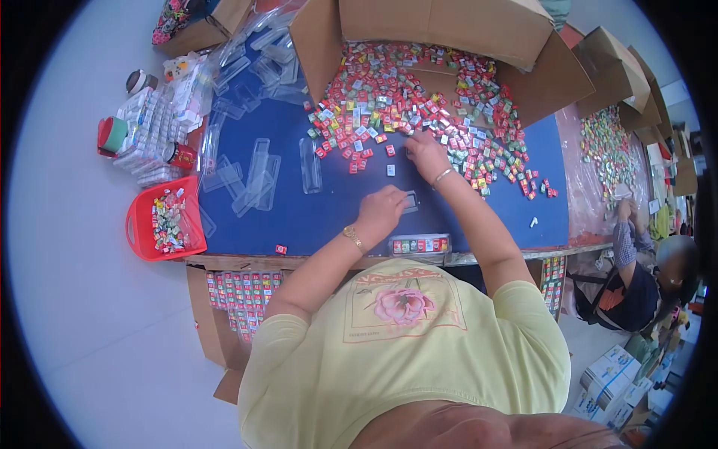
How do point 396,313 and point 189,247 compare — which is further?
point 189,247

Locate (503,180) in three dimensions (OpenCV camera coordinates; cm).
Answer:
(37.0, -12.2, 50.8)

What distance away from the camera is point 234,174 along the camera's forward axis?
0.523 m

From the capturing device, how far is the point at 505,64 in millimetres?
431

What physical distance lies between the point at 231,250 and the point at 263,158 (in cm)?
25.7

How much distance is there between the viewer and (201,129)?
53.5 centimetres

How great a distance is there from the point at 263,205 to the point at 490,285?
529 millimetres

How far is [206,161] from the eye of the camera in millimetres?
526

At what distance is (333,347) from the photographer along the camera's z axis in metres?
0.231

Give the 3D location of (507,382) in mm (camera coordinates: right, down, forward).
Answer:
(141, 148, 149)

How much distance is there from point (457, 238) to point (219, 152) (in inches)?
26.28

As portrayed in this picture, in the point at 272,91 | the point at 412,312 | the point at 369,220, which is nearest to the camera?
the point at 412,312

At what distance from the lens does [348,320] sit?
0.875ft

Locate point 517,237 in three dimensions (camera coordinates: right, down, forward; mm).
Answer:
(422, 26, 518)

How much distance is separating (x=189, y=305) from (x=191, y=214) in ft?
1.597

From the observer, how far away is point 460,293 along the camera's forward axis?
0.284 m

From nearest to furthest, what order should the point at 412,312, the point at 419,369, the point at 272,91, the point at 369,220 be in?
the point at 419,369, the point at 412,312, the point at 369,220, the point at 272,91

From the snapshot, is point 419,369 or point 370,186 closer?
point 419,369

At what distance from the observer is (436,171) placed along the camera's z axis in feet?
1.407

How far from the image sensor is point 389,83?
1.618 feet

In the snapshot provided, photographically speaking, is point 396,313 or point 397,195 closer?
point 396,313

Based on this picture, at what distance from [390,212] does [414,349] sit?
261 millimetres

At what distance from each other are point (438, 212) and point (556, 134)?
0.506 metres
